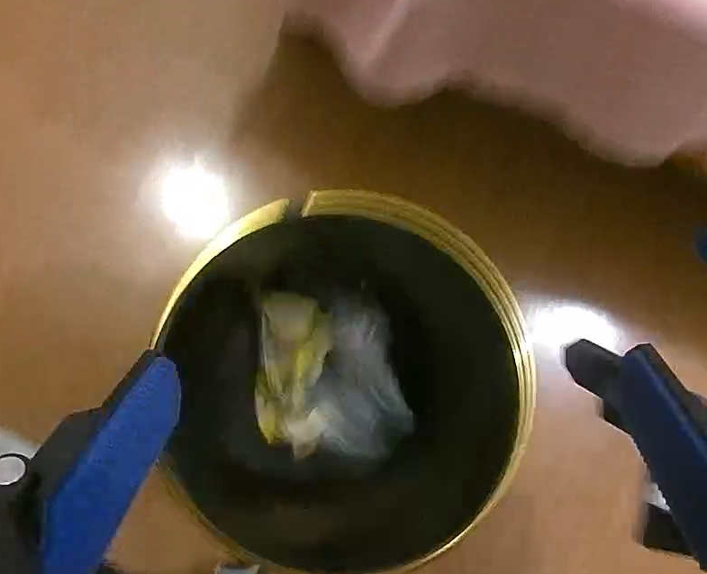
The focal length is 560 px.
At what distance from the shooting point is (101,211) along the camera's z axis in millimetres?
241

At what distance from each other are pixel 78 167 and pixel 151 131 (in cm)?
4.1

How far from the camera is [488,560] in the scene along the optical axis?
24.2 cm

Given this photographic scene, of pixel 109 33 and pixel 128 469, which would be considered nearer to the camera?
pixel 128 469

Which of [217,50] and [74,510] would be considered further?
[217,50]

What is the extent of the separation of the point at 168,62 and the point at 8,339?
6.27 inches

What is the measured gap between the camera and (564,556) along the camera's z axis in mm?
247

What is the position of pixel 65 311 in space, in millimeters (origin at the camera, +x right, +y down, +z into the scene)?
(-133, 15, 232)

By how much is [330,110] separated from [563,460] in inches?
8.25

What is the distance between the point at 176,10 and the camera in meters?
0.260

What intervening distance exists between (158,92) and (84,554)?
23.4cm

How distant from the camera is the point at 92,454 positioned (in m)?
0.081

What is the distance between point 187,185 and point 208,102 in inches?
1.75

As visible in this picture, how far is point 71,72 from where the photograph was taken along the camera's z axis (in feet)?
0.806

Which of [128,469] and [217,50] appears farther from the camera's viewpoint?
[217,50]

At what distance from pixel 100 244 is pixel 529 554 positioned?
0.832 feet

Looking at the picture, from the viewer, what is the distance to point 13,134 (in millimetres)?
236

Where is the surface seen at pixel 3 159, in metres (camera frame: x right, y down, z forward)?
(-0.178, -0.057, 0.234)

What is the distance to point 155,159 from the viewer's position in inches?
9.74

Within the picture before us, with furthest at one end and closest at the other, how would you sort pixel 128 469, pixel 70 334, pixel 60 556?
pixel 70 334
pixel 128 469
pixel 60 556

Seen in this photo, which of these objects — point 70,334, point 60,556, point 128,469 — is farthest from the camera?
point 70,334

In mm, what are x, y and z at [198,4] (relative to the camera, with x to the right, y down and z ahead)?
(-86, -148, 262)

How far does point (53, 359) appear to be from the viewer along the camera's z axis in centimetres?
22.8
